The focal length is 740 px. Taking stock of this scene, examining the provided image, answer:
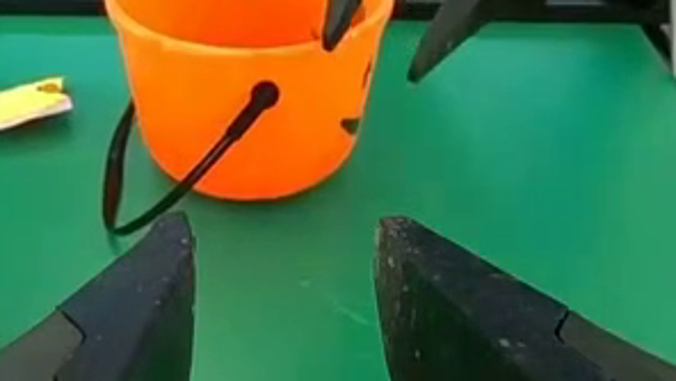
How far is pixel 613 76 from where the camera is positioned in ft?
2.084

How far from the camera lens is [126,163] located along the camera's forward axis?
51.5 cm

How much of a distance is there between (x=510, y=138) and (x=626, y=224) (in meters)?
0.100

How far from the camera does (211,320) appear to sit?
42.3 cm

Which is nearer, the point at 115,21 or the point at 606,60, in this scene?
the point at 115,21

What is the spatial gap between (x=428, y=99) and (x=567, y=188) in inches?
4.95

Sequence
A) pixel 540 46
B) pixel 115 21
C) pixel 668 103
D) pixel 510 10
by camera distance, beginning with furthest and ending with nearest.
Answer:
pixel 540 46 > pixel 668 103 > pixel 115 21 > pixel 510 10

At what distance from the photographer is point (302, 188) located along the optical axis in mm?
494

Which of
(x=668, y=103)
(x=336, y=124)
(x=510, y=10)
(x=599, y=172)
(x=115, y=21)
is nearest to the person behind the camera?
(x=510, y=10)

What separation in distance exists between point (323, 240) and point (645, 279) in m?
0.187

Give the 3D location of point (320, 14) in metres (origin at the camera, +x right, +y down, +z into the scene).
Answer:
(-0.014, -0.128, 0.535)

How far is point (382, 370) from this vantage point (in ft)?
1.351

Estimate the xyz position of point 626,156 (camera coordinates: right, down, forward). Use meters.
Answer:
(0.196, -0.026, 0.562)

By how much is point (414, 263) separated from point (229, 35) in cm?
48.7

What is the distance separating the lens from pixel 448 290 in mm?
84

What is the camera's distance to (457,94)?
0.603m

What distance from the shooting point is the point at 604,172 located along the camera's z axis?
0.547 metres

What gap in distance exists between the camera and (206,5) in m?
0.532

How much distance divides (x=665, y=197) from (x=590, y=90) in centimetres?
12.0

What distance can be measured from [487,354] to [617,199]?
48.4cm

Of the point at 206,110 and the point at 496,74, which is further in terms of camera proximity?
the point at 496,74

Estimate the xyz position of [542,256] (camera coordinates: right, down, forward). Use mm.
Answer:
(119, 39, 483)
